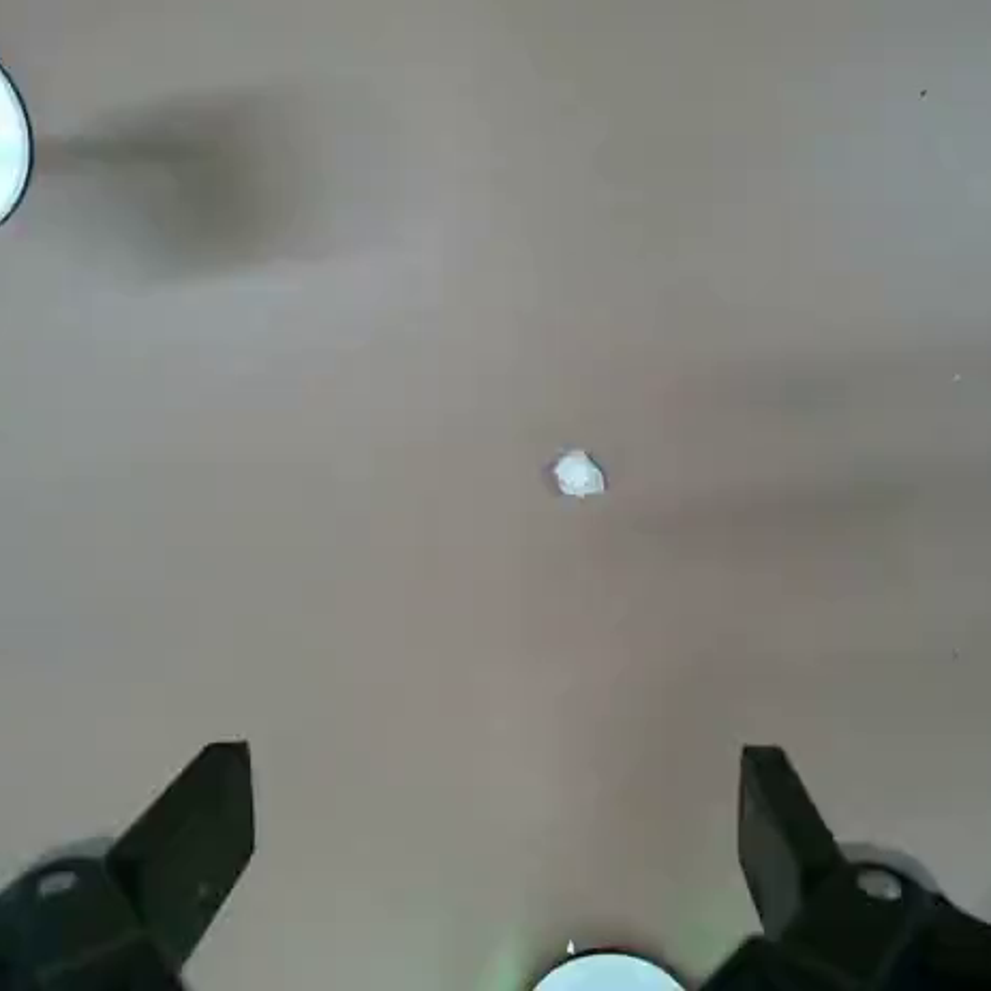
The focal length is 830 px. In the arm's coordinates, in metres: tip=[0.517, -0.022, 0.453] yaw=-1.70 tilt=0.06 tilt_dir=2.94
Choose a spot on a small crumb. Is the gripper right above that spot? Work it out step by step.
Small crumb: at (581, 474)
Going straight down, the gripper lands at: (546, 442)
Gap right in the image: about 0.024 m
Gap up in the image: about -0.023 m
Image right, in the arm's axes = (cos(yaw), sin(yaw)) = (cos(-1.70), sin(-1.70)) = (-0.129, -0.992)
Image up, in the arm's axes = (-sin(yaw), cos(yaw)) = (0.992, -0.129)
Move = gap right * image right + gap up * image up = 0.024 * (-0.129, -0.992) + (-0.023) * (0.992, -0.129) = (-0.026, -0.021) m
Target = tip + move = (0.517, -0.022) + (-0.026, -0.021) = (0.491, -0.043) m
Length of the move = sqrt((-0.026)^2 + (-0.021)^2) = 0.033 m
Lined up (within 0.02 m)? 0.033 >= 0.02, so no
